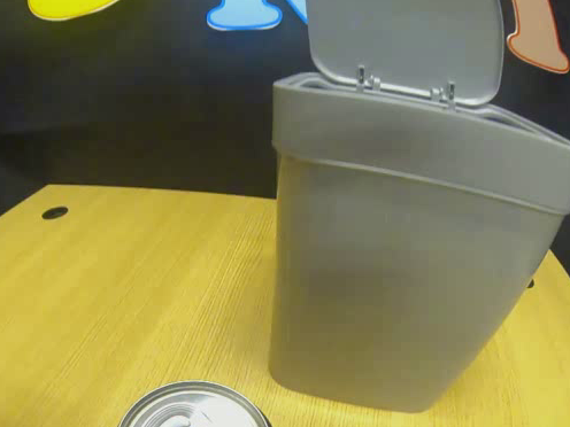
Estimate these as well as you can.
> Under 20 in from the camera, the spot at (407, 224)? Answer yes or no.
yes
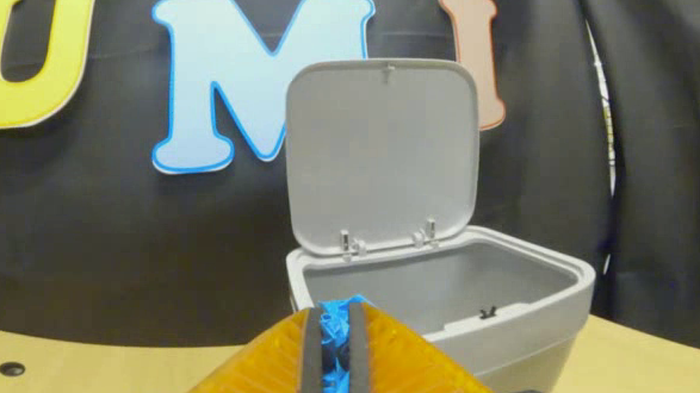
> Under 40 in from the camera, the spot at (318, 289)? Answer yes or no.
yes
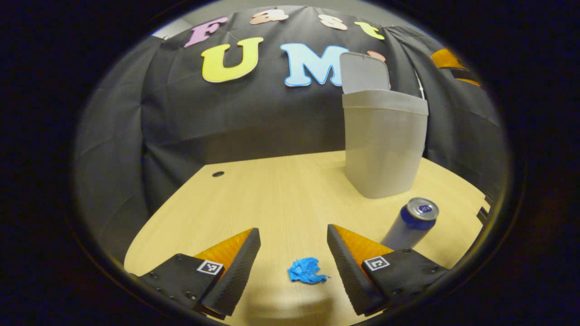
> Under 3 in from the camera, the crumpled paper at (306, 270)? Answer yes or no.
no
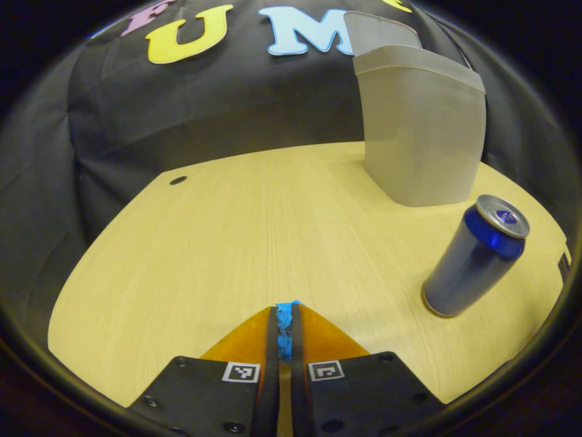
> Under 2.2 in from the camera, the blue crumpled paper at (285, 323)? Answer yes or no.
no
